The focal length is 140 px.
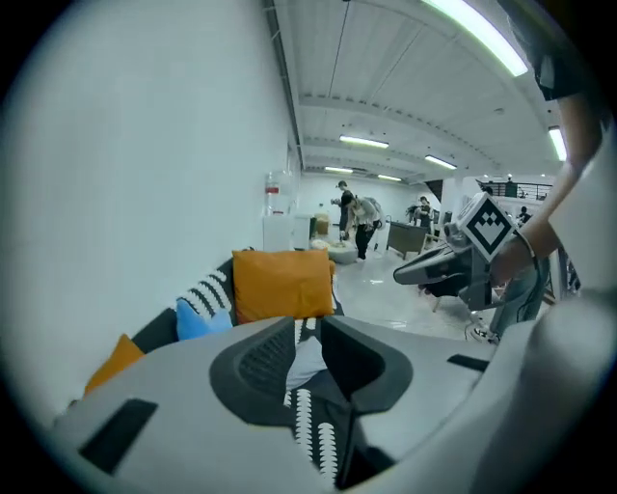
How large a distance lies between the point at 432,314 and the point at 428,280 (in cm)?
184.5

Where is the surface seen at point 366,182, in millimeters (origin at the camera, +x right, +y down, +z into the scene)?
(2271, -2334, 5164)

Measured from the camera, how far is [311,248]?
3093mm

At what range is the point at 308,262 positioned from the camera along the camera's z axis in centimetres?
79.9

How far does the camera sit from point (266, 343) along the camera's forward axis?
0.237ft

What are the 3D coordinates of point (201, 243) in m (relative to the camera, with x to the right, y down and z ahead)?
(-0.472, 0.001, 0.571)

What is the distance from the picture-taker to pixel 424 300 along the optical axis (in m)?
1.553

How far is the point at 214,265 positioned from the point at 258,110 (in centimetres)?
135.6

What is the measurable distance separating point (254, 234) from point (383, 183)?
18.724 feet

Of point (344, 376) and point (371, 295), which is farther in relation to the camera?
point (371, 295)

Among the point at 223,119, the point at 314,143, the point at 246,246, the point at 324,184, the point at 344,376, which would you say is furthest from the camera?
the point at 324,184

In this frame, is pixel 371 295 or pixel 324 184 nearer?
pixel 371 295

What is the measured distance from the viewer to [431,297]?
1590 mm

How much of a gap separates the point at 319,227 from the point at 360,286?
292.4cm

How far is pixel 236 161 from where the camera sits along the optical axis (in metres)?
0.818

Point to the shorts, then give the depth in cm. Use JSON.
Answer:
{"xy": [304, 364], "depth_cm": 49.2}

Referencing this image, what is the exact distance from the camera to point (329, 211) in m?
5.153

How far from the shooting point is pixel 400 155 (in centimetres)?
400.7
